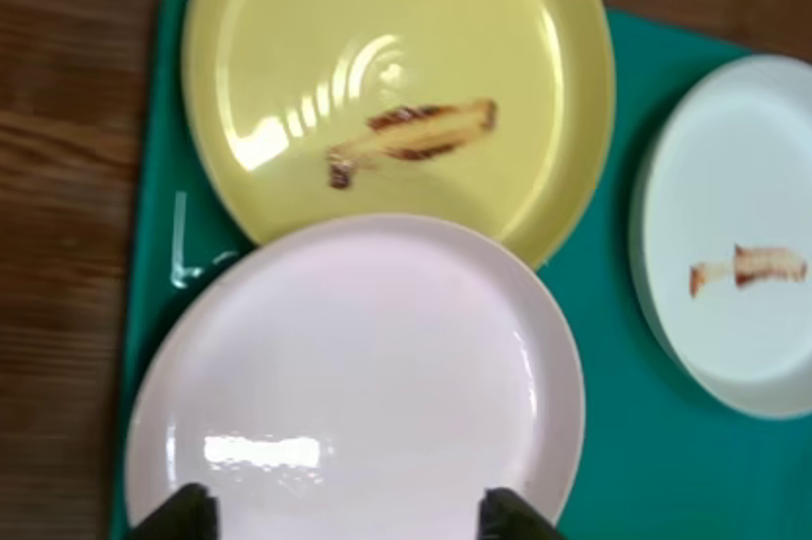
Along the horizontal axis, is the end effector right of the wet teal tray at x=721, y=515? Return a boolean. false
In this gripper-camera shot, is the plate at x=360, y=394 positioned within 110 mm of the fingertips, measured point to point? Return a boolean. false
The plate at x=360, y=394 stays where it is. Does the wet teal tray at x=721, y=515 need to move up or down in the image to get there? up
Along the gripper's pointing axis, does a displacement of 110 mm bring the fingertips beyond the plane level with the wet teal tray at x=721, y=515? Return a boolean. false
